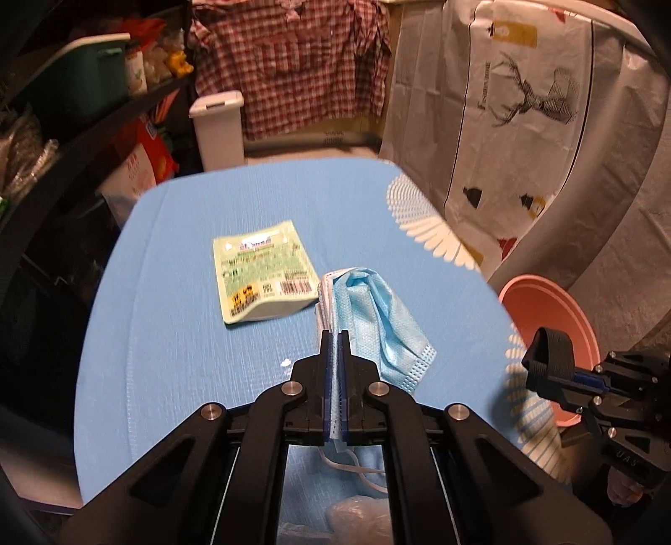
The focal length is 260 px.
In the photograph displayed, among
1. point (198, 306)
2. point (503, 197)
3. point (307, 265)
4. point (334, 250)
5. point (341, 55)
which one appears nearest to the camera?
point (198, 306)

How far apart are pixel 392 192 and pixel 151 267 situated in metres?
0.35

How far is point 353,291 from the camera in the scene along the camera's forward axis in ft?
0.45

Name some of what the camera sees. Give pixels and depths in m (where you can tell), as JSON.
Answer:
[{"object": "blue face mask", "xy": [373, 318], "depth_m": 0.134}, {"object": "bowl", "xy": [541, 302], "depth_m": 0.350}, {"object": "bench", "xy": [176, 335], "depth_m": 0.199}, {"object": "band", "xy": [550, 356]}]

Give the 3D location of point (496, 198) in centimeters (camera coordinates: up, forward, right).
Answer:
(18.1, 52.2, 38.9)

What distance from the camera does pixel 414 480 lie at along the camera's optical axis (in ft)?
0.14

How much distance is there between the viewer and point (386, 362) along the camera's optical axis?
131 millimetres

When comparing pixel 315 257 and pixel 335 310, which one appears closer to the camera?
pixel 335 310

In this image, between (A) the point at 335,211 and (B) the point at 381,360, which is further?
(A) the point at 335,211

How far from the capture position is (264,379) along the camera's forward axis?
187mm

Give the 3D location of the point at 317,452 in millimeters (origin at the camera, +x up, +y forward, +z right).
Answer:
(-130, 155, -13)

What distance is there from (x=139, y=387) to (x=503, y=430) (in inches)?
12.71

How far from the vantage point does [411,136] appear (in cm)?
82.4

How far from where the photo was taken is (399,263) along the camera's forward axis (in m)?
0.28

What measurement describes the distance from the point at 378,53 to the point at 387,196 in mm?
915

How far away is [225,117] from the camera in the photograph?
27.78 inches

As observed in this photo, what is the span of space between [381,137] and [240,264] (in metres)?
1.09

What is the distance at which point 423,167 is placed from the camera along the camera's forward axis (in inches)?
31.40
